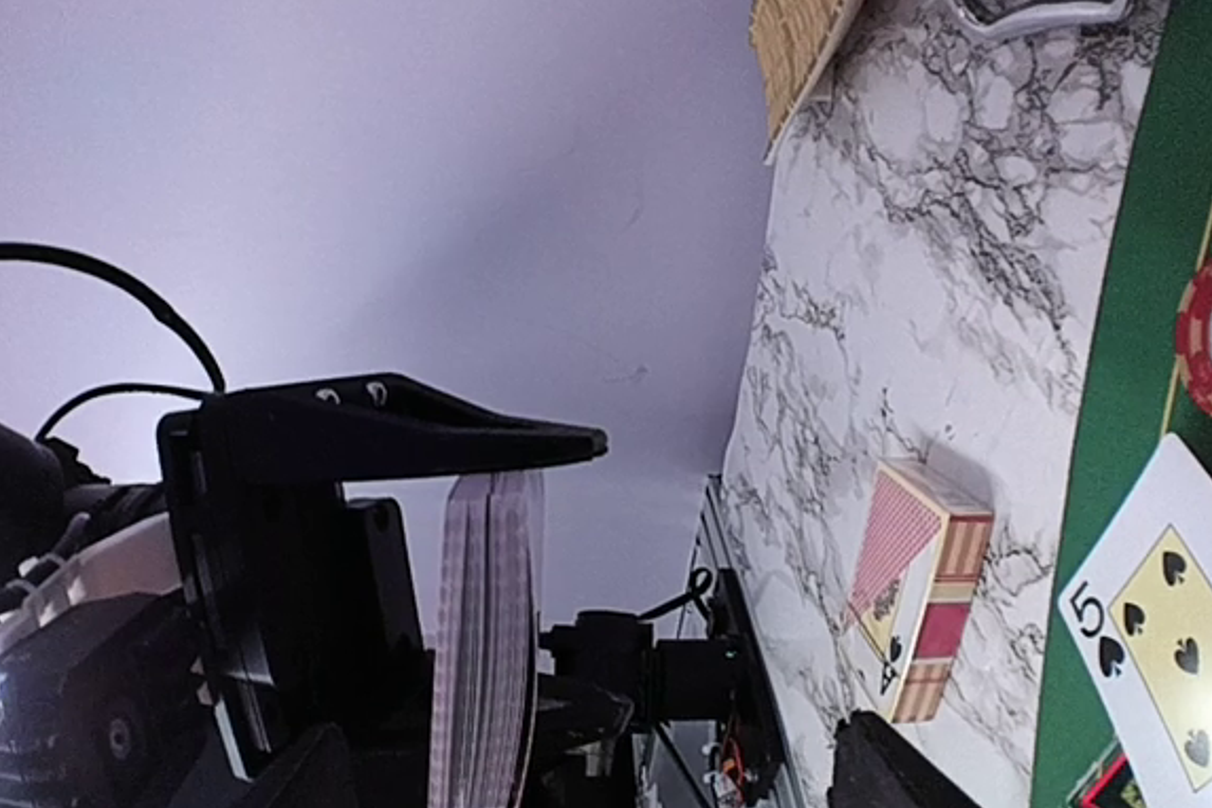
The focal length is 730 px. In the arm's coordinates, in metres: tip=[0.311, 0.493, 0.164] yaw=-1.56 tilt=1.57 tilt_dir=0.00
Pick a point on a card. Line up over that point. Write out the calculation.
Card: pixel (1170, 608)
Where the gripper would land: (595, 765)
Offset right in the image ≈ 0.003 m
Offset up in the image ≈ 0.031 m
Image right, in the arm's axes = (cos(yaw), sin(yaw)) = (cos(-1.56), sin(-1.56)) = (0.011, -1.000)
Image up, in the arm's axes = (-sin(yaw), cos(yaw)) = (1.000, 0.011)
Move = offset right × image right + offset up × image up = 0.003 × (0.011, -1.000) + 0.031 × (1.000, 0.011) = (0.031, -0.003) m
Goal = tip + move = (0.311, 0.493) + (0.031, -0.003) = (0.342, 0.490) m
Distance to move = √(0.031² + (-0.003)²) = 0.031 m
Lined up before moving (within 0.02 m)? 0.031 ≥ 0.02, so no
